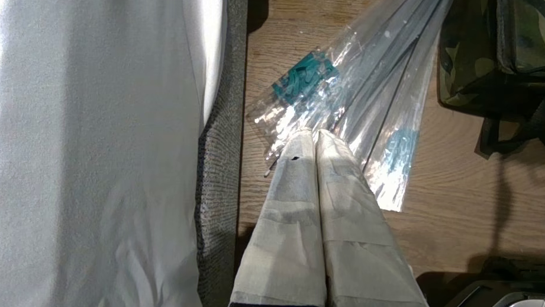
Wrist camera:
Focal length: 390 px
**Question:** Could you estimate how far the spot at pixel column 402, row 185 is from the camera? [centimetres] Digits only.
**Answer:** 62.8

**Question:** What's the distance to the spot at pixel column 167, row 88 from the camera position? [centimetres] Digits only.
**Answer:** 21.2

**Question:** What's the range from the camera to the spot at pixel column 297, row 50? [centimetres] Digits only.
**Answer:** 67.0

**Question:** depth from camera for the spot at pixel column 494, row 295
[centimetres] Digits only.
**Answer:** 38.6

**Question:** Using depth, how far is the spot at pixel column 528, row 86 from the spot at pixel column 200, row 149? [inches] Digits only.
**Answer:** 17.3

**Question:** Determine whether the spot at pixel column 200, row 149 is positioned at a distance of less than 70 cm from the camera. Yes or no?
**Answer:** Yes.

